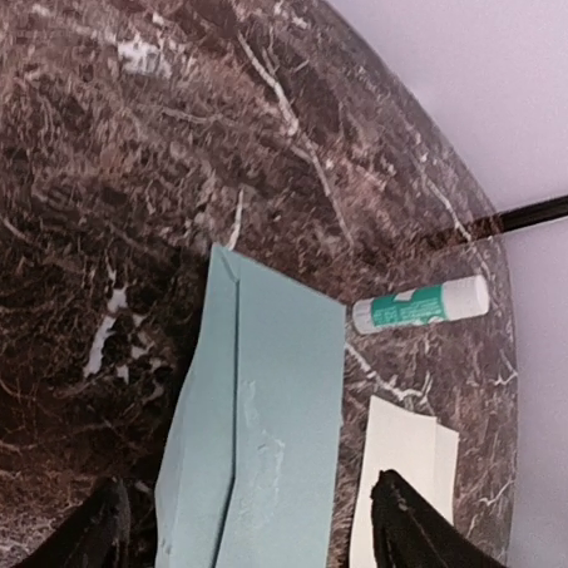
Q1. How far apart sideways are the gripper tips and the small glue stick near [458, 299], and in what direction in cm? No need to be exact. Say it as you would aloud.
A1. Twelve centimetres right.

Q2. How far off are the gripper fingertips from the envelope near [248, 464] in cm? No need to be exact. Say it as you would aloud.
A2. Eleven centimetres.

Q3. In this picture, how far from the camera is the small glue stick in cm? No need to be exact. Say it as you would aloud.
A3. Twenty-three centimetres.

